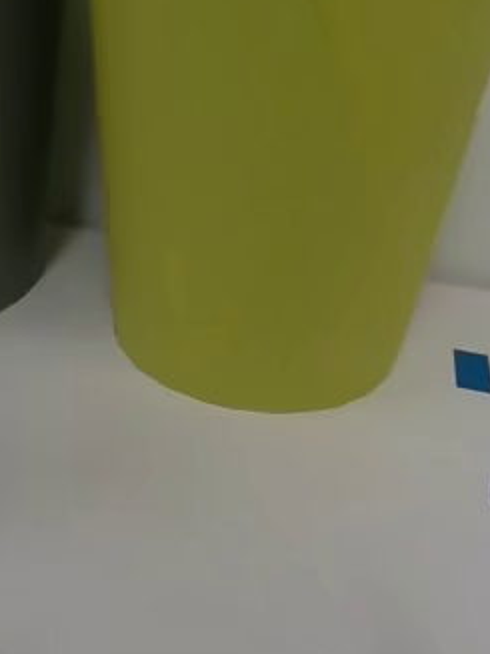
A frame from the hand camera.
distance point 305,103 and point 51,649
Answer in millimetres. approx 207 millimetres
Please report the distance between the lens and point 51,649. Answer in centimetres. The depth is 25.8 centimetres.
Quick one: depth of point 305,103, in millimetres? 289 millimetres from the camera.
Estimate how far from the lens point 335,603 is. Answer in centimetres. The camera is 28.7 centimetres from point 335,603.
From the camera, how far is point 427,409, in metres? Approximately 0.394 metres.
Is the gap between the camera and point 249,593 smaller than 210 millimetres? no
